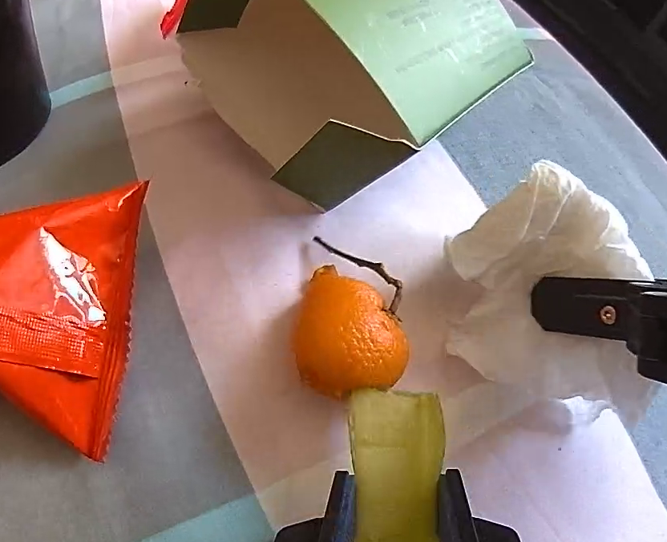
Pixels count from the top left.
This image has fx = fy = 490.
Next, the distance between the spot at pixel <199, 493> and the spot at pixel <411, 331>.
A) 1.2 in
B) 3.4 in
C) 2.0 in
-> B
I'd like the distance from the camera to the spot at pixel <411, 331>.
A) 6.6 in
B) 13.4 in
-> A
Find the depth of the spot at pixel <119, 276>.
A) 3.7 in
B) 5.5 in
C) 8.0 in
D) 2.5 in
-> B
Give the depth of the spot at pixel <253, 114> relative to the camera.
A) 6.7 in
B) 19.1 in
C) 11.3 in
-> A
Quick sanity check: the spot at pixel <160, 224> more than 4 in out from the camera?
A) Yes
B) No
-> A
Please tell me the depth of the spot at pixel <375, 489> as seen from the camera.
A) 4.4 in
B) 8.9 in
-> A
